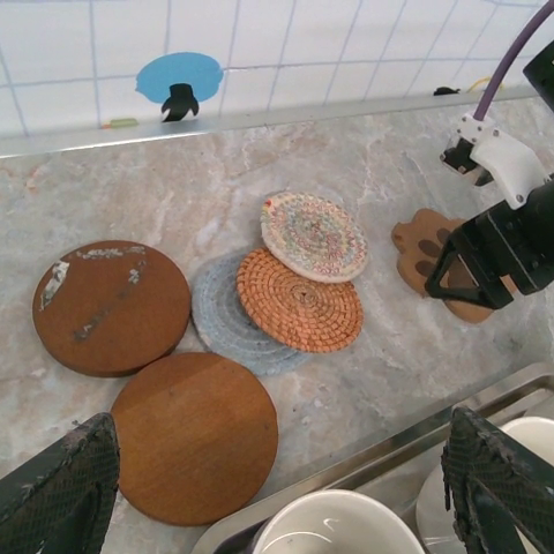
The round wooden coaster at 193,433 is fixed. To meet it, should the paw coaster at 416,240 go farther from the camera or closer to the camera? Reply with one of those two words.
closer
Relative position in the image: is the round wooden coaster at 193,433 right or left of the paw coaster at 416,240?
left
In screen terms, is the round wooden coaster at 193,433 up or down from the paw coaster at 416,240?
down
